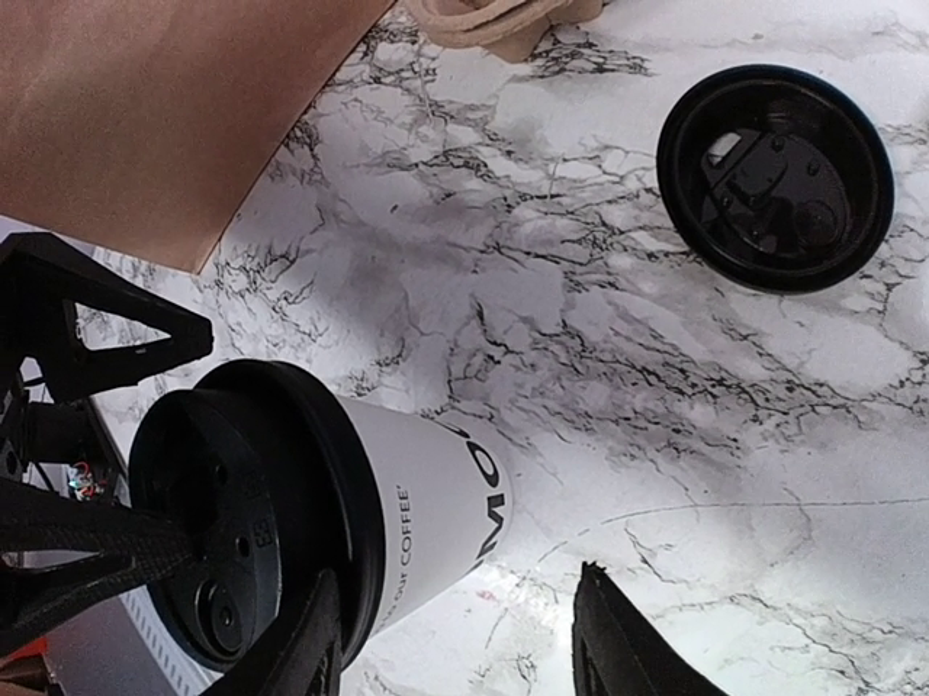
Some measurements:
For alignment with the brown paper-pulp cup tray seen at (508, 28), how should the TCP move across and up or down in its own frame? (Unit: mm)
You'd move 23 millimetres to the right and 127 millimetres up.
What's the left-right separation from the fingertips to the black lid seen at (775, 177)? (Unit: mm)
Maybe 121 millimetres to the right.
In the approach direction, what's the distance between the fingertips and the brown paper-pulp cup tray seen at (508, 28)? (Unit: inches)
6.2 inches or so.
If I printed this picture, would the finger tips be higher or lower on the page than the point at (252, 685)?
In the picture, the finger tips appear higher than the point at (252, 685).
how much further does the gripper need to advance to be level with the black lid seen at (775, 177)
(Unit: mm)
The black lid seen at (775, 177): 104 millimetres.
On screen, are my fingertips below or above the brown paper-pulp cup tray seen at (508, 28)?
In the photo, the fingertips are below the brown paper-pulp cup tray seen at (508, 28).
